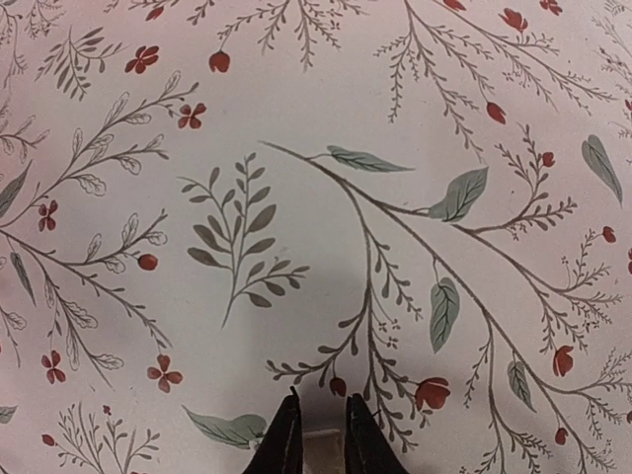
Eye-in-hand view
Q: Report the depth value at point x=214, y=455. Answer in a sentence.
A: Seen from the camera, point x=214, y=455 lies at a depth of 9.3 cm.
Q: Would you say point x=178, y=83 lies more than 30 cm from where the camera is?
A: no
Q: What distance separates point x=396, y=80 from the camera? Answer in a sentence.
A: From where the picture was taken, point x=396, y=80 is about 11.5 cm away.
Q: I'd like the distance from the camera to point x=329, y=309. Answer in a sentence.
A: The range from the camera to point x=329, y=309 is 10.1 cm.
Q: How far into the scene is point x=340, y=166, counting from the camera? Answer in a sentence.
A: The depth of point x=340, y=166 is 10.9 cm.
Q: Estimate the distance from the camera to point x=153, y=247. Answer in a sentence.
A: The distance between the lens and point x=153, y=247 is 10.6 cm.
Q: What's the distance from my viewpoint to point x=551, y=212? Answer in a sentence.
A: The depth at point x=551, y=212 is 10.4 cm.
